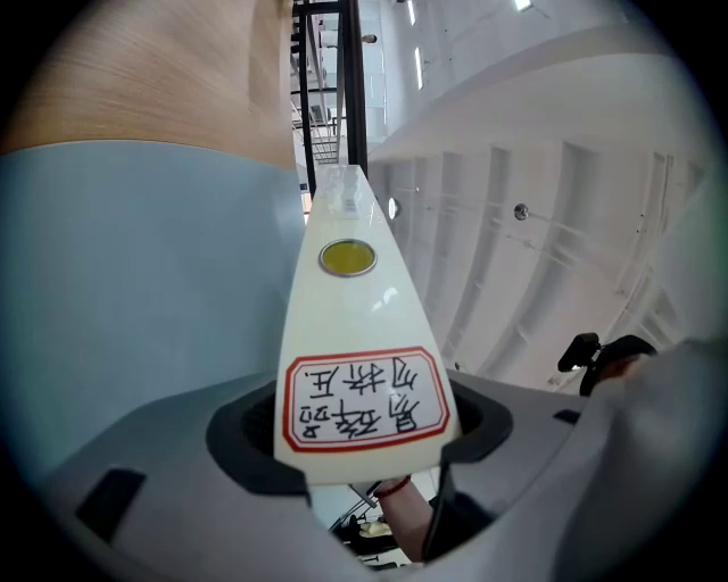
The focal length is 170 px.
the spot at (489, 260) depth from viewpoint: 10 ft
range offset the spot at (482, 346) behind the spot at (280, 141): 10 ft
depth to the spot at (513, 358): 8 ft
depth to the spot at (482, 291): 11 ft
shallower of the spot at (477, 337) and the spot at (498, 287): The spot at (498, 287)
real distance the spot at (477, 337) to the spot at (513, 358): 4 ft
